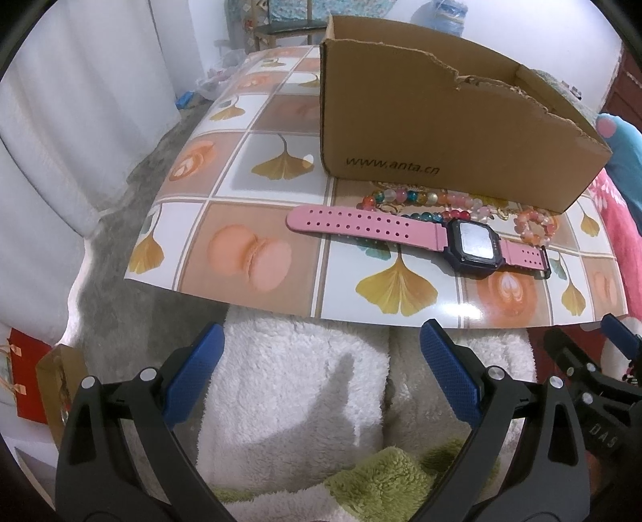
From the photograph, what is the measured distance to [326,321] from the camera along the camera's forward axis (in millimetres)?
164

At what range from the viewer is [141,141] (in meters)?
1.045

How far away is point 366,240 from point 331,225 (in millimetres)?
28

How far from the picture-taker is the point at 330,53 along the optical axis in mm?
111

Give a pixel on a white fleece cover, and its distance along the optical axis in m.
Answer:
(292, 401), 0.146 m

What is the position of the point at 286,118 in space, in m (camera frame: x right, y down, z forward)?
(-0.042, -0.161, 0.255)

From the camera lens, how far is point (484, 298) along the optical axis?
153mm

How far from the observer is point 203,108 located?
1180 mm

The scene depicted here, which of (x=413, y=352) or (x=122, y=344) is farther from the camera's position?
(x=122, y=344)

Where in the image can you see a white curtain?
(80,120)

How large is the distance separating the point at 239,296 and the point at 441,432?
0.561 ft

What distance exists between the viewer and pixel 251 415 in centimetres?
14.0

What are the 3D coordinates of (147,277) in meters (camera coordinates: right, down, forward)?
(-0.139, 0.016, 0.161)

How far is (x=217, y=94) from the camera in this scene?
1.147 m

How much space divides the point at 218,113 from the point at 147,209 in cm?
82.0

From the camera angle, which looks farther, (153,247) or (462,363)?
(153,247)

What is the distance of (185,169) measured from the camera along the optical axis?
0.215 metres

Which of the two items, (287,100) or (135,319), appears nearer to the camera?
(287,100)

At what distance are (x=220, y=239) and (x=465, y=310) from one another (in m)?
0.186
